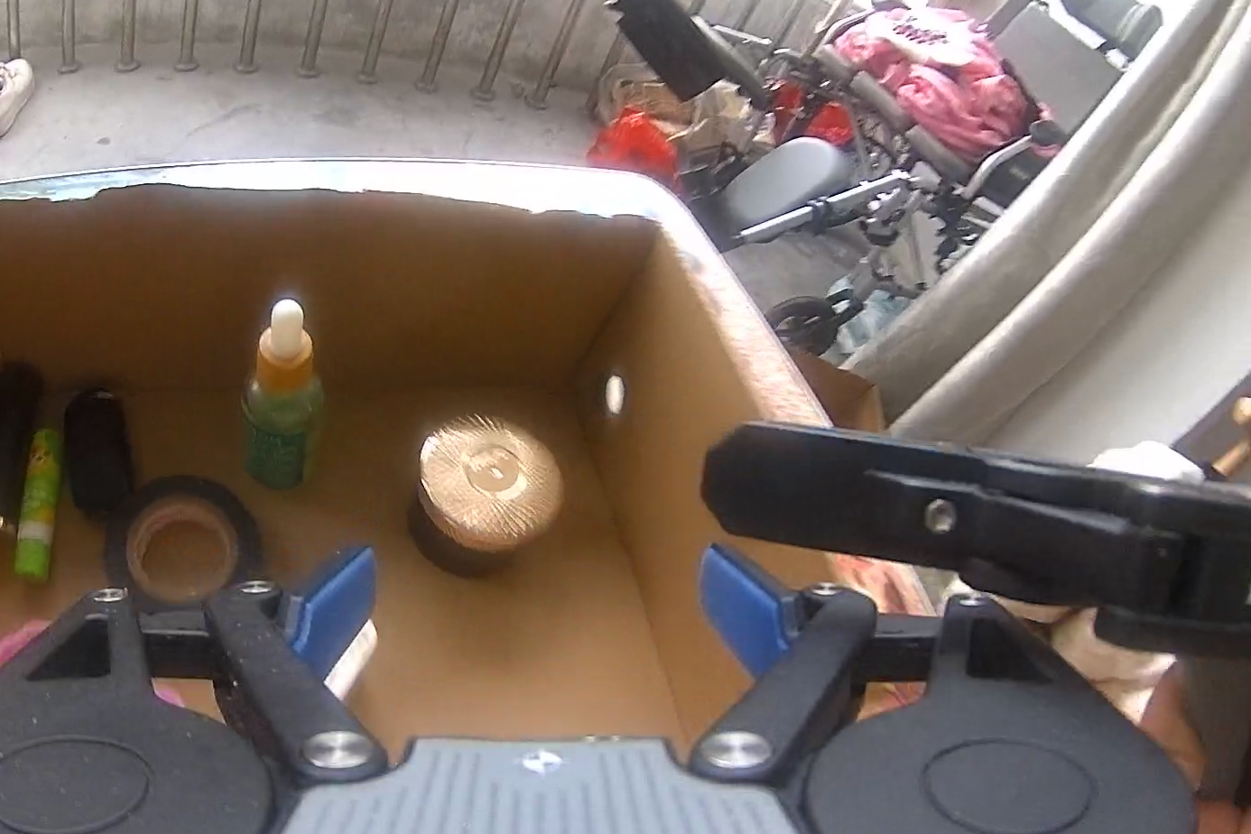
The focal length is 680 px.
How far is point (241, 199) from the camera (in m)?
0.21
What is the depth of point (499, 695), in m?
0.24
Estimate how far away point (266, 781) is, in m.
0.05
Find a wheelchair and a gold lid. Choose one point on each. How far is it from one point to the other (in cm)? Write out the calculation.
Wheelchair: at (894, 143), depth ≈ 107.0 cm
Gold lid: at (488, 495), depth ≈ 24.7 cm
Offset in the image plane ≈ 85.0 cm
Depth offset = 107.0 − 24.7 = 82.3 cm
Distance = √(offset in the image plane² + depth offset²) = √(85.0² + 82.3²) = 118.3 cm
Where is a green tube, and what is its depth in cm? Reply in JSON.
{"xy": [37, 504], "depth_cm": 20.6}
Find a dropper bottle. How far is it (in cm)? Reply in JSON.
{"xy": [282, 404], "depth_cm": 23.3}
